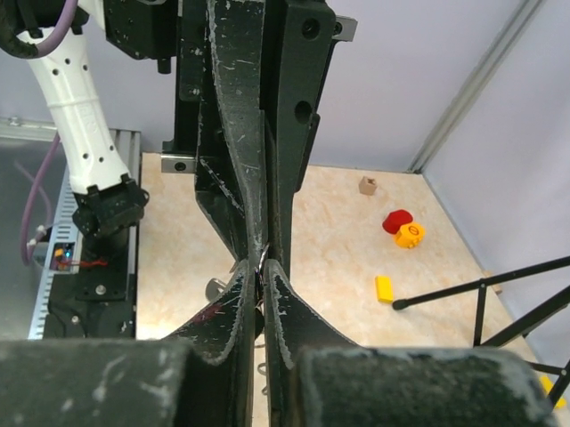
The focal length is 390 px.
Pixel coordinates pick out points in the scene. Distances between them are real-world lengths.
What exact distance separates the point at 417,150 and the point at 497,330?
0.495m

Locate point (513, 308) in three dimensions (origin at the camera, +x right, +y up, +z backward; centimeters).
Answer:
(46.7, -19.5, -79.7)

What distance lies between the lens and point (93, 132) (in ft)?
1.519

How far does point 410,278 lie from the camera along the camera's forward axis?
75.9cm

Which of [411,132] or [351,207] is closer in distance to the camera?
[351,207]

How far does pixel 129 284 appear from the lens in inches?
22.71

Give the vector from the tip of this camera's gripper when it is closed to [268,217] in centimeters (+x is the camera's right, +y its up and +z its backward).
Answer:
(0.2, 2.0, -0.5)

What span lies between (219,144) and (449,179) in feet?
2.996

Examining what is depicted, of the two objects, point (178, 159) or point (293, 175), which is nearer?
point (293, 175)

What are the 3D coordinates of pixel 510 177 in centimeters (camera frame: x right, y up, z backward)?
(47.5, 7.6, -82.3)

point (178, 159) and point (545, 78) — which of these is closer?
point (178, 159)

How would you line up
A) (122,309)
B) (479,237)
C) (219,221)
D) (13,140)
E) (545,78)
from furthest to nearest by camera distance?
(479,237), (545,78), (13,140), (122,309), (219,221)

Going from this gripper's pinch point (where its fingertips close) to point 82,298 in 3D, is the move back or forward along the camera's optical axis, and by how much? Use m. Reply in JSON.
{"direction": "forward", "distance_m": 0.384}

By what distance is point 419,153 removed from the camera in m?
1.043

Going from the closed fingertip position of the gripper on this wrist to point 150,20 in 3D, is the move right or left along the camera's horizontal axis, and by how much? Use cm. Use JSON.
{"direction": "left", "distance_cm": 8.1}

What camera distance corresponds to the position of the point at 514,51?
82.0cm

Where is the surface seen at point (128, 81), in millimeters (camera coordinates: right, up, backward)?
(-301, 254, -728)

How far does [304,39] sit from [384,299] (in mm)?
614

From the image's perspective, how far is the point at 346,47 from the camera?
769 mm

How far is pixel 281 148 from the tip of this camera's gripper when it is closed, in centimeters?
5.0

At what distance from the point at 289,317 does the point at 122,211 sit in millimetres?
468

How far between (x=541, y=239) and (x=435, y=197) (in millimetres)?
291

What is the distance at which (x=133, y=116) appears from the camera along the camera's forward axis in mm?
787

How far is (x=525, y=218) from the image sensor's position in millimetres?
791

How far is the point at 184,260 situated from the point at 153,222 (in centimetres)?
9.5

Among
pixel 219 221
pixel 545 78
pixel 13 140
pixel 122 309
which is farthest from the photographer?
pixel 545 78

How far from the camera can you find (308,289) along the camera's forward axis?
0.677m
